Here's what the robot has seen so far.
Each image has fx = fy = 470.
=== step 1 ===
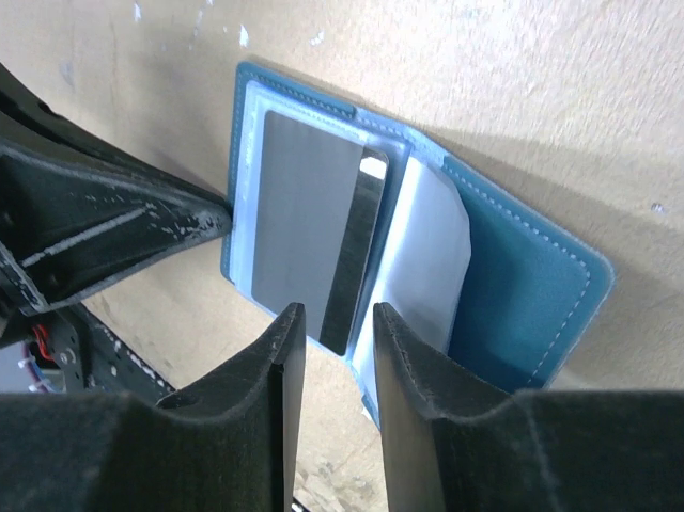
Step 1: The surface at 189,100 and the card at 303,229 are 3.5 inches apart.
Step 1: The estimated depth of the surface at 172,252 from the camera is 7.8 inches.
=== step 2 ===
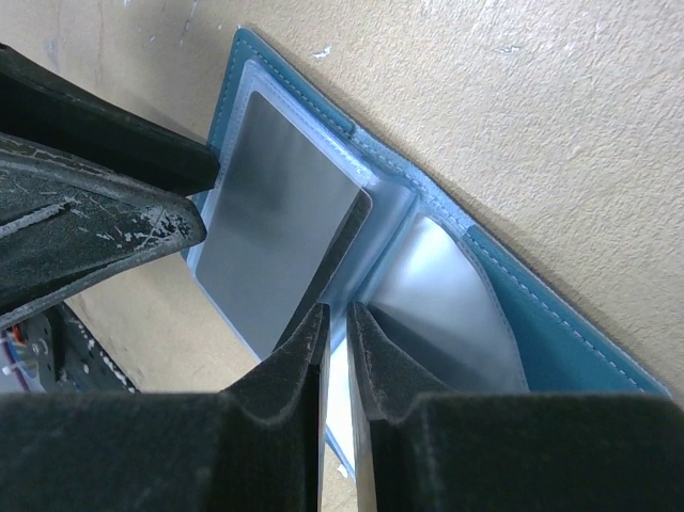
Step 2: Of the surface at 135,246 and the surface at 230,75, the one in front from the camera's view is the surface at 135,246.
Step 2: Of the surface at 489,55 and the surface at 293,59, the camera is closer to the surface at 489,55.
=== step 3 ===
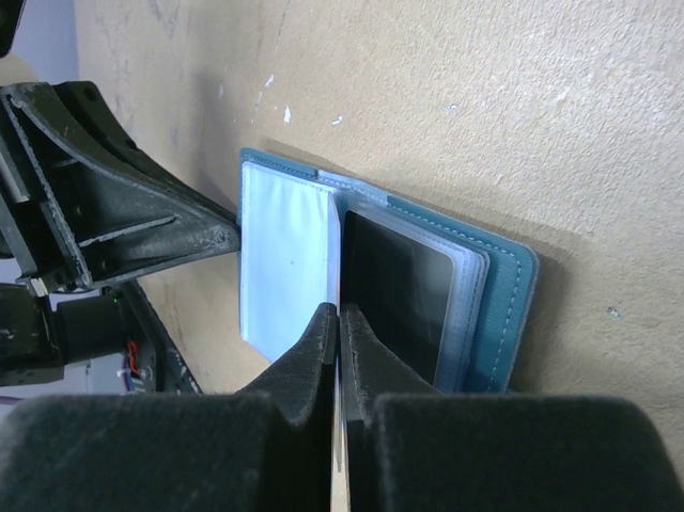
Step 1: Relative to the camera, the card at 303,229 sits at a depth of 7.0 inches.
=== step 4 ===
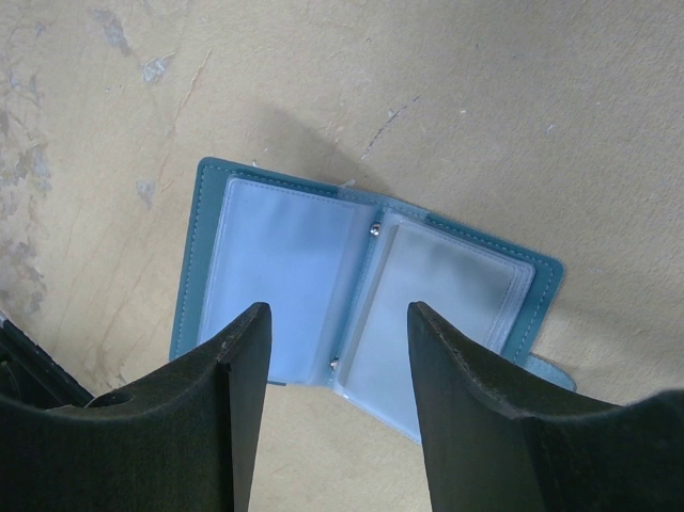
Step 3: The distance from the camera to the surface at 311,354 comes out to 3.8 inches.
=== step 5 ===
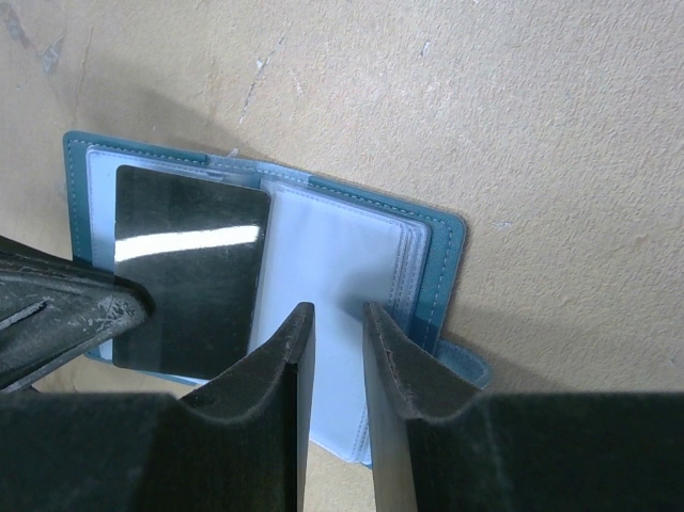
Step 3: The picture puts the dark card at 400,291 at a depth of 5.8 inches.
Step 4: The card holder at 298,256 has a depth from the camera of 8.0 inches.
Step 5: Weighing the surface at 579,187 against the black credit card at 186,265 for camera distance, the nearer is the surface at 579,187.
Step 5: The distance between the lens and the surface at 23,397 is 1.3 inches.
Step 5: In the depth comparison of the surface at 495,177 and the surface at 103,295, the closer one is the surface at 495,177.
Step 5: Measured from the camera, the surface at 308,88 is 6.2 inches away.
